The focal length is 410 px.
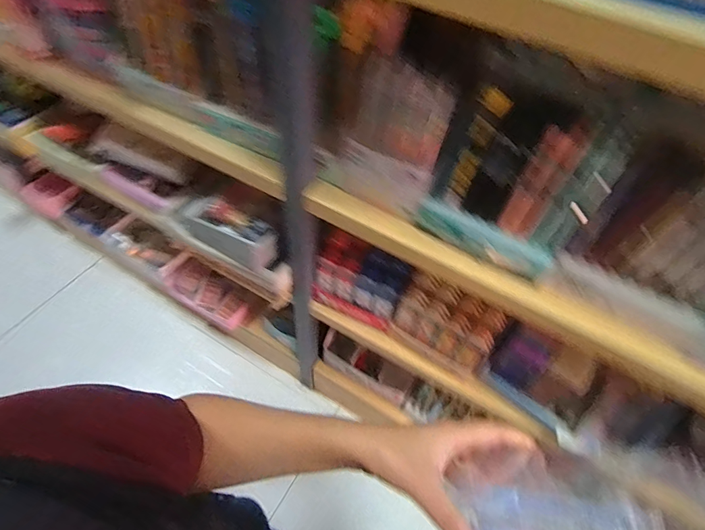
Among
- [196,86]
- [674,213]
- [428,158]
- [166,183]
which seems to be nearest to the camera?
[674,213]

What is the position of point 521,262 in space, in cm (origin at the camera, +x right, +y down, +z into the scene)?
(16.6, -0.2, 40.2)

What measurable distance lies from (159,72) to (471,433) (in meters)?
0.562

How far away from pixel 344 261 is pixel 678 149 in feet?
1.271

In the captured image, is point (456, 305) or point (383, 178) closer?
point (383, 178)

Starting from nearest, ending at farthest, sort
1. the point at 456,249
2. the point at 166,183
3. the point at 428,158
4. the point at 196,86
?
the point at 428,158, the point at 456,249, the point at 196,86, the point at 166,183

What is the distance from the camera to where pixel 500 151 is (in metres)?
0.364

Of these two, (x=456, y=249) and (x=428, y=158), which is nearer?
(x=428, y=158)

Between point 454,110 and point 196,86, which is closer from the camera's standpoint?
point 454,110

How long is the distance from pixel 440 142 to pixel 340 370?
577mm

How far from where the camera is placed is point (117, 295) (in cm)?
113.0

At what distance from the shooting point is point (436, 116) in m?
0.376

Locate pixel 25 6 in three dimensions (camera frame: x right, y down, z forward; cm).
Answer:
(-47.0, -37.2, 58.8)

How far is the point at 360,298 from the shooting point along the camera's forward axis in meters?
0.615

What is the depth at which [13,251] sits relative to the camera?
1.265 metres

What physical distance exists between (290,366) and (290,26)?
76.4 cm

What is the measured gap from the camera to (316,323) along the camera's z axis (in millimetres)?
844

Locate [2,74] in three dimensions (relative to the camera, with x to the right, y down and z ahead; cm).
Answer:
(-75.4, -41.1, 88.0)

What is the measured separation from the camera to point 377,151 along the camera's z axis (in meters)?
0.421

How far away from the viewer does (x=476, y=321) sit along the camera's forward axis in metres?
0.538

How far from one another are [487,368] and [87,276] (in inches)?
43.63

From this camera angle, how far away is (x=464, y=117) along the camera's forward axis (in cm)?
36.3

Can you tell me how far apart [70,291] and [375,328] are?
0.958m
